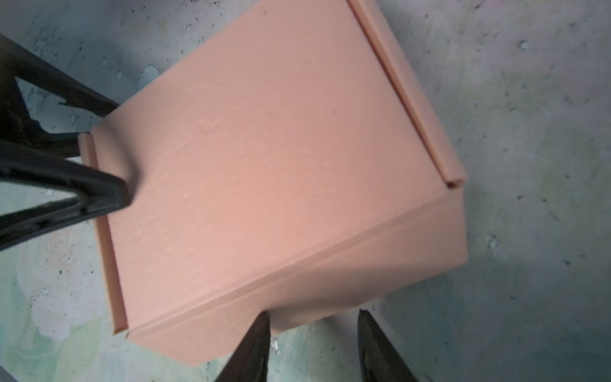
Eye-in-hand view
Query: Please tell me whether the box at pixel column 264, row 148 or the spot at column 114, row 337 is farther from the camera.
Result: the spot at column 114, row 337
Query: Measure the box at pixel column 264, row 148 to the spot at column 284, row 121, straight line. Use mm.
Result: 13mm
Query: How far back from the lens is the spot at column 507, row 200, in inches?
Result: 3.9in
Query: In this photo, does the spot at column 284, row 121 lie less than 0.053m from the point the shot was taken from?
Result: no
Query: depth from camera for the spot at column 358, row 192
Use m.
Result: 0.075m
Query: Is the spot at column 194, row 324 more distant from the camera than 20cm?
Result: no
